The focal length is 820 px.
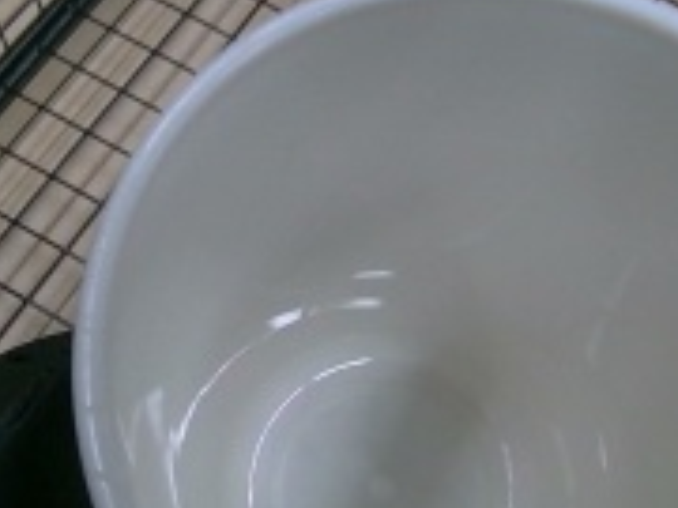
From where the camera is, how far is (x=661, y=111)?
3.32 inches

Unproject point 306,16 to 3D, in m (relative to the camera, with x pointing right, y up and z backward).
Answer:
(-0.003, 0.020, -0.072)

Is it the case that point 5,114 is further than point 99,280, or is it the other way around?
point 5,114

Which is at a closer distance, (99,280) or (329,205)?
(99,280)

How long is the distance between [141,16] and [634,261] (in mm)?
153

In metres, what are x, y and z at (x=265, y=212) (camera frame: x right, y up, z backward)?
(-0.008, 0.005, -0.094)

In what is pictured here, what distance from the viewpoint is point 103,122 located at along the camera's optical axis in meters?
0.197

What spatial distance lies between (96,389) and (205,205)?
29 mm

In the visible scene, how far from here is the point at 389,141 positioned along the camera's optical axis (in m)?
0.096

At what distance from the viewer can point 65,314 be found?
178 millimetres

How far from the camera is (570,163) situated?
9.5 cm

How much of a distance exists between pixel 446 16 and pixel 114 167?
5.02 inches

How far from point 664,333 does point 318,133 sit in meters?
0.047

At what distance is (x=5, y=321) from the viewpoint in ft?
0.578

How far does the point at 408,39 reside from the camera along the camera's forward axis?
0.083 metres

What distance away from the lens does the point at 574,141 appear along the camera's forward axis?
9.3cm
